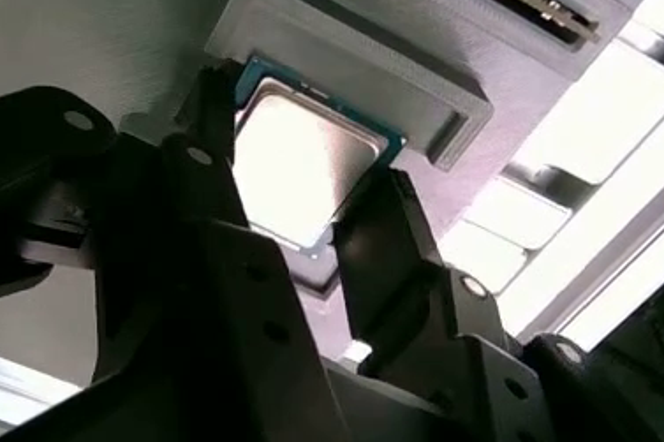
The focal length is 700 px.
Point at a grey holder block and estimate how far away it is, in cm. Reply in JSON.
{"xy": [275, 20], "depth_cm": 13.3}
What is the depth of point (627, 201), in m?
0.17
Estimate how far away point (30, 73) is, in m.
0.15
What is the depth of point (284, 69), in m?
0.14
